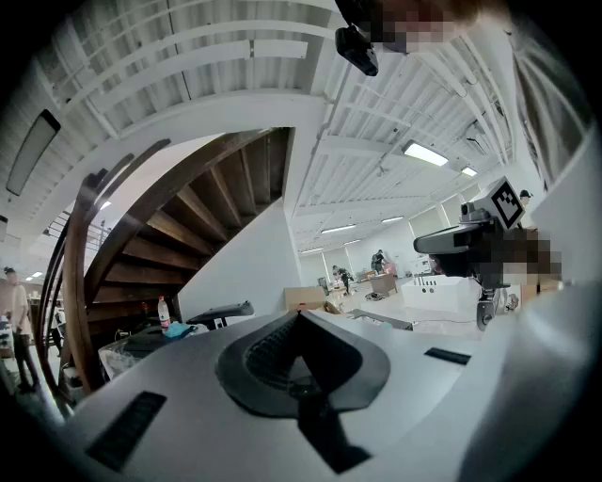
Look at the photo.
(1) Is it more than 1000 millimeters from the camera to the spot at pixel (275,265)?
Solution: yes
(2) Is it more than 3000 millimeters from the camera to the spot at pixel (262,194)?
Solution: no
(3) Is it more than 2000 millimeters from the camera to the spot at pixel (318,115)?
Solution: no
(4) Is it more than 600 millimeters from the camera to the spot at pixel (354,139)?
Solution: yes
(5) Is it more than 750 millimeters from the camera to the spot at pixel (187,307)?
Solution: yes
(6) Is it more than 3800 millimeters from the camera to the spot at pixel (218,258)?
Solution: no
